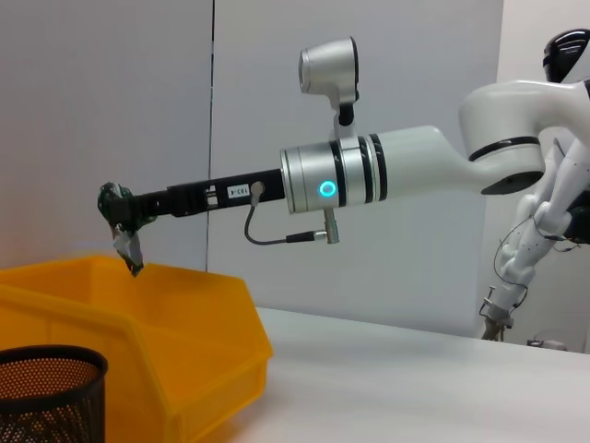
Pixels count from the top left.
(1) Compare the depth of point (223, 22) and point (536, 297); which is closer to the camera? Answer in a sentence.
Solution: Of point (223, 22) and point (536, 297), the shallower in depth is point (223, 22).
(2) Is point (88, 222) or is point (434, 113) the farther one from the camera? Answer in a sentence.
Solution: Between point (88, 222) and point (434, 113), the greater distance from the camera belongs to point (434, 113).
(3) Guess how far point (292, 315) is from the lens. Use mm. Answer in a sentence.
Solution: Looking through the camera, point (292, 315) is about 822 mm away.
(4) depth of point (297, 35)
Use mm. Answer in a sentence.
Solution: Point (297, 35) sits 794 mm from the camera.
